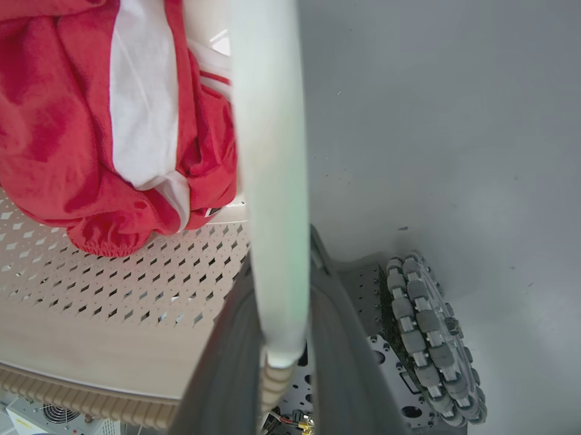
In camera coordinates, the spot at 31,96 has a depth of 0.158m.
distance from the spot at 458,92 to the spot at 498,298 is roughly 0.338m
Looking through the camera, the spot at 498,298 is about 0.487m away.
